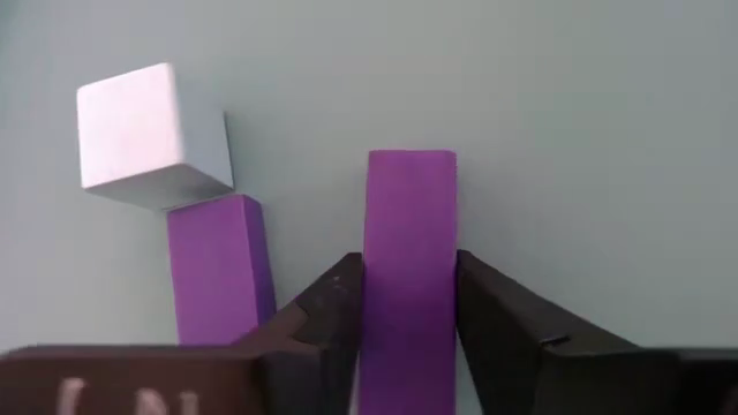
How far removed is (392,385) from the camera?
0.090m

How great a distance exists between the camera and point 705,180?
0.311 feet

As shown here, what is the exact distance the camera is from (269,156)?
0.111 meters

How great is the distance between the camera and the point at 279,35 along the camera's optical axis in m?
0.116

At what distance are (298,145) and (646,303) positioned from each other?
0.101 meters

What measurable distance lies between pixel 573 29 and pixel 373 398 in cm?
11.3

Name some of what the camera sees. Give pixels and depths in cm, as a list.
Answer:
- pale mint cube (151, 131): 8.8 cm
- purple bar (411, 249): 9.3 cm

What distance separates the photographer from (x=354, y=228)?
0.343ft

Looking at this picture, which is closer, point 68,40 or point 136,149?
point 136,149

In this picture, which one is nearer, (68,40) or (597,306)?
(597,306)

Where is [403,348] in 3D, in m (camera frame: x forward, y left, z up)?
(0.091, -0.008, -0.034)

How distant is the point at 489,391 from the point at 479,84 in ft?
0.260

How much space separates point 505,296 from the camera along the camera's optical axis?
76 millimetres

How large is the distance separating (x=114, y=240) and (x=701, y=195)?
0.164m

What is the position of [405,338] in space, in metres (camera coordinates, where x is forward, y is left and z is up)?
(0.091, -0.008, -0.031)

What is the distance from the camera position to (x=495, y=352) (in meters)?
0.076

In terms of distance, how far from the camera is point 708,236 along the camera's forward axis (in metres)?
0.093
